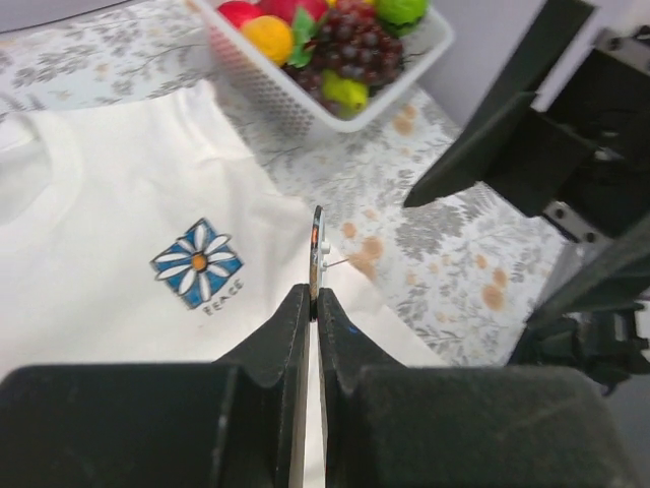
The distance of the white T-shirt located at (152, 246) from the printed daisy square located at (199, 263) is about 5 cm.
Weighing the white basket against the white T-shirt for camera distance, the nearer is the white T-shirt.
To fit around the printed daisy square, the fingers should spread 8 cm.
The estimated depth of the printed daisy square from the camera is 43 cm.
